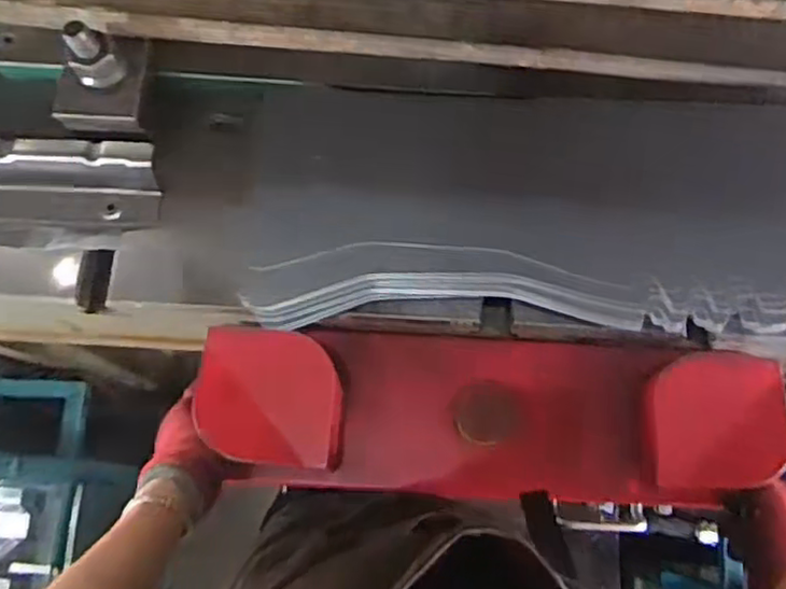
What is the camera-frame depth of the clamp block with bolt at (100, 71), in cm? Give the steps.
Edges: (81, 21), (81, 131)
True span across the line of sight ≈ 10.7 cm
Span in pixels = 131 - 21 = 110 px
Focal length ≈ 710 px
Depth = focal length * true span / span in pixels = 710 * 10.7 / 110 = 69.1 cm
